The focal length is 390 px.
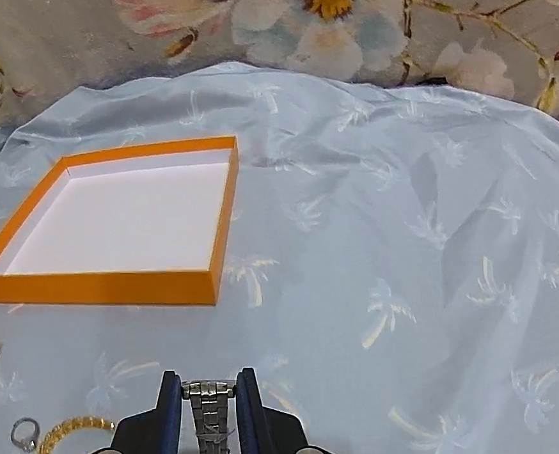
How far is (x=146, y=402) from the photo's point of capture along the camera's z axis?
0.646 feet

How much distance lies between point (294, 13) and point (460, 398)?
1.442 ft

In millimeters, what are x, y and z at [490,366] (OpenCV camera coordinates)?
(134, 78, 208)

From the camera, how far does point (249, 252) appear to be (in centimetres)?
30.2

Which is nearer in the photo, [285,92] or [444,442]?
[444,442]

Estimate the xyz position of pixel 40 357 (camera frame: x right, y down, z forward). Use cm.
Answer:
(-15.9, 8.5, 21.9)

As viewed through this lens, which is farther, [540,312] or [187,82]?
[187,82]

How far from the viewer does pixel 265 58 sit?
1.615 ft

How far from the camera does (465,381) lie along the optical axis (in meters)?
0.20

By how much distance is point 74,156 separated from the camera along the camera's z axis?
40.6cm

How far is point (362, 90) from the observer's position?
46.3cm

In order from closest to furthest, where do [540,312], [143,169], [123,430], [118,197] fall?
[123,430]
[540,312]
[118,197]
[143,169]

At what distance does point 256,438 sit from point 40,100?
59.9cm

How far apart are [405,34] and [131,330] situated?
474mm

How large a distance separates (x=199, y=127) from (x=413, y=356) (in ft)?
1.09

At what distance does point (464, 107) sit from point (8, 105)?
0.65m

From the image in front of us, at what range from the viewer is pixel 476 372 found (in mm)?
206

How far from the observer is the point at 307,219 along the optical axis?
0.33 metres

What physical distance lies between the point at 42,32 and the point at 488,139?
57.3 centimetres

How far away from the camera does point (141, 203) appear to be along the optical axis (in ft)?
1.20

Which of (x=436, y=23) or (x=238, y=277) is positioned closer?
(x=238, y=277)

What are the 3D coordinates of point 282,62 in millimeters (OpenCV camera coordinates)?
(11, -218, 494)

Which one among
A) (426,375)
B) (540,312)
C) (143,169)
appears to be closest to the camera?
(426,375)
